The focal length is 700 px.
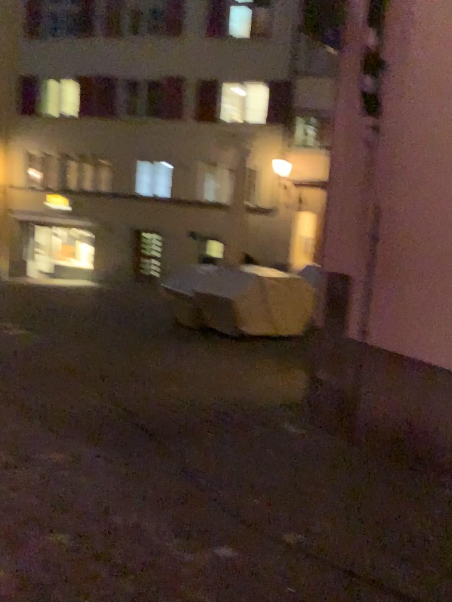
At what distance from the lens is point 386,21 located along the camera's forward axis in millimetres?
4250

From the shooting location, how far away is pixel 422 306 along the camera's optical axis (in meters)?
3.98

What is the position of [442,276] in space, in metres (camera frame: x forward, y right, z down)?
(3.82, 1.17, -0.13)

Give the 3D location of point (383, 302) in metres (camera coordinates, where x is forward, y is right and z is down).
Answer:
(4.31, 0.95, 0.01)

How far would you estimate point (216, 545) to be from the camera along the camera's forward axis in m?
2.93

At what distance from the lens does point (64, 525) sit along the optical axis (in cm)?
304

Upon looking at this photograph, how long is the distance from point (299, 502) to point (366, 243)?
1.73m

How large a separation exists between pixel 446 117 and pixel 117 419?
276cm

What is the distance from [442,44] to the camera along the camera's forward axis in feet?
12.6

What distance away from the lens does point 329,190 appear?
4.44 m

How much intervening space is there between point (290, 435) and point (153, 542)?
5.87ft

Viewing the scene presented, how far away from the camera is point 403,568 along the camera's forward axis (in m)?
2.77

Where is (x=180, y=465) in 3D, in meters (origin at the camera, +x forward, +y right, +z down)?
(3.97, -0.26, 0.93)

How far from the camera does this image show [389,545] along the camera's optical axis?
297 centimetres

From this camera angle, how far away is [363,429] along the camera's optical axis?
14.1 ft
